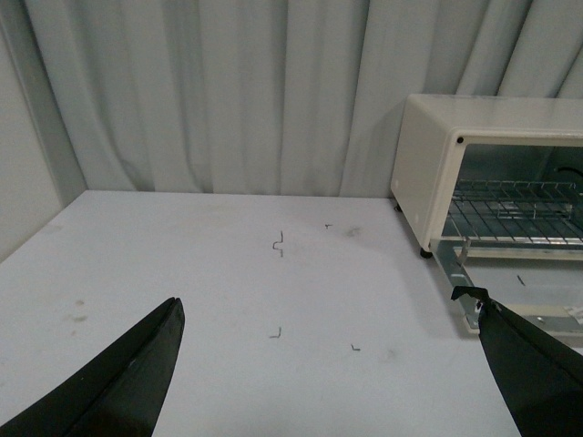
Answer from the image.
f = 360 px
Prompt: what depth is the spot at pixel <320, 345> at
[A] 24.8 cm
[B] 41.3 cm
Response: B

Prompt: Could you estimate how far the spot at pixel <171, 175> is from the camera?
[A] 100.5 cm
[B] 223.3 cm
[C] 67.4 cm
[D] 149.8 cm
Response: C

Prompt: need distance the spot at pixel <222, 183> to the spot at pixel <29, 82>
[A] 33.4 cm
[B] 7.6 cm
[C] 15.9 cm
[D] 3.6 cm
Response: A

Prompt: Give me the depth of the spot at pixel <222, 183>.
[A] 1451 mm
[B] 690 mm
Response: B

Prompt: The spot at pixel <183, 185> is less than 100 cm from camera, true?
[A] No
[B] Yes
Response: B

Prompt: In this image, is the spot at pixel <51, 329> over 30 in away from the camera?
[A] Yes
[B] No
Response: B

